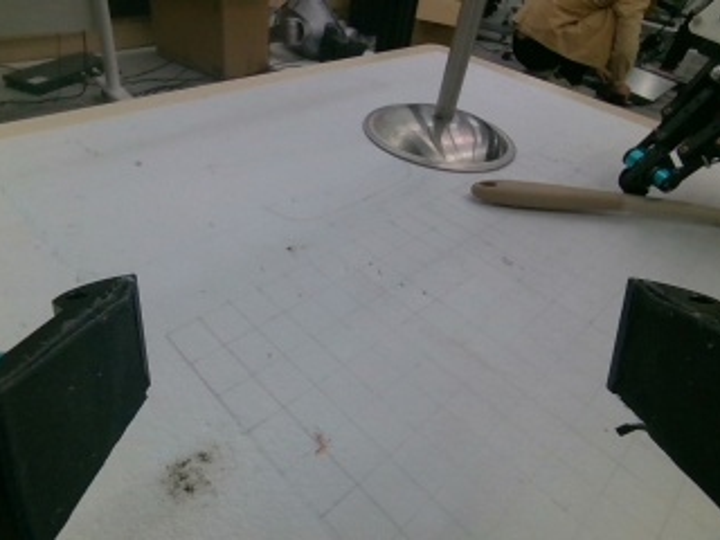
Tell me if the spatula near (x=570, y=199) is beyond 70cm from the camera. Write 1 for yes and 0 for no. 0
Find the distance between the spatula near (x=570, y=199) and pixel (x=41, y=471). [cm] 40.9cm
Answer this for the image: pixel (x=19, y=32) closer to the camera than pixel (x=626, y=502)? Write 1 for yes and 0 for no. 0
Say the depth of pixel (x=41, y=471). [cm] 6.0cm
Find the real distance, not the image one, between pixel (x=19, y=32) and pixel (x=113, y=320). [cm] 199.8cm
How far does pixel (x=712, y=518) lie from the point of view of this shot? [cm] 21.6cm
